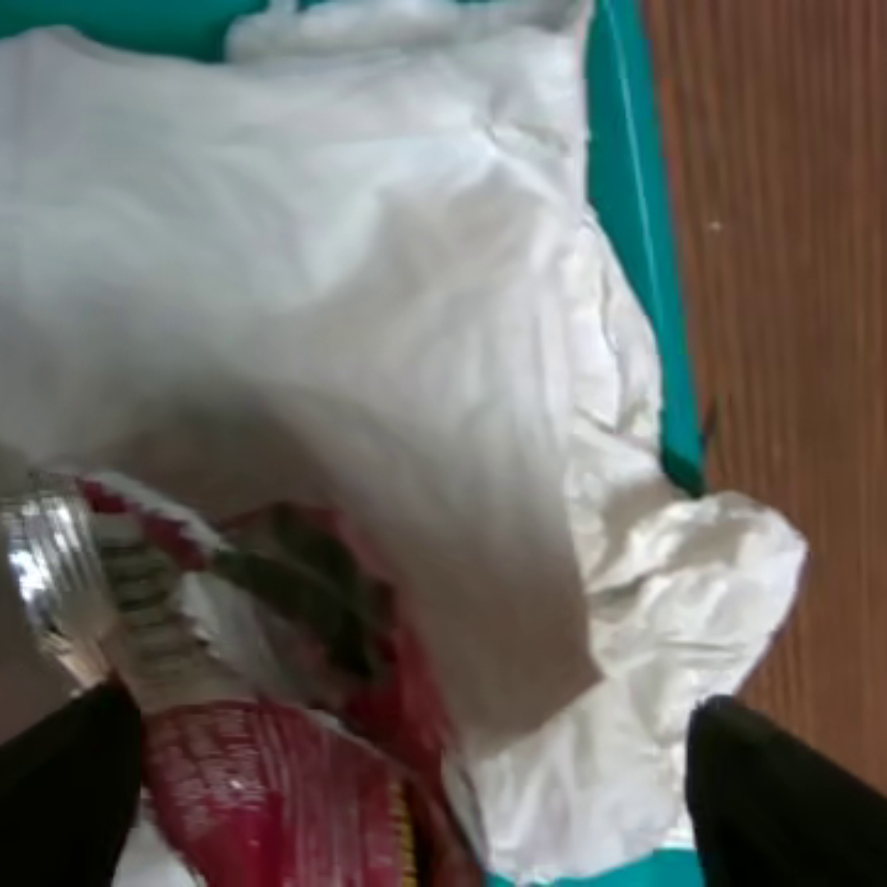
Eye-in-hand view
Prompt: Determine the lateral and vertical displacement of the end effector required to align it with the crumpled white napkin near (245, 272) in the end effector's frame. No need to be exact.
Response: left 2 cm, then up 5 cm

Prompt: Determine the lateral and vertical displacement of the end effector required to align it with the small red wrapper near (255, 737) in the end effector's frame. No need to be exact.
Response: left 2 cm, then down 0 cm

